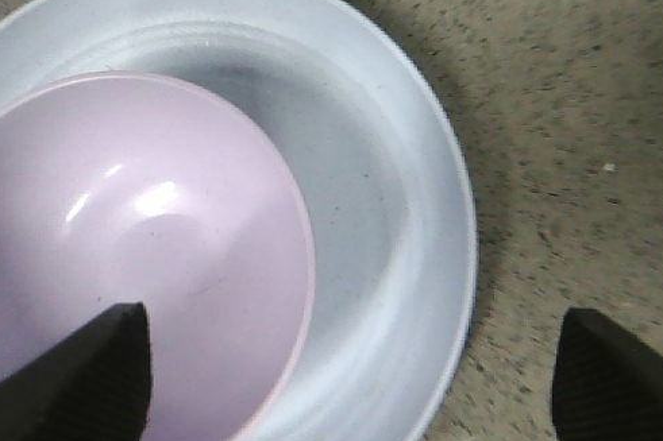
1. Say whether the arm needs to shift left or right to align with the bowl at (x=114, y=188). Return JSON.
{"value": "left"}
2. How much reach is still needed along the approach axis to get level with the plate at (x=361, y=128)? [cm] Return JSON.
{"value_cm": 14.7}
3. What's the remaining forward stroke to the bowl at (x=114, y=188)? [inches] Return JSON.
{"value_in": 5.6}
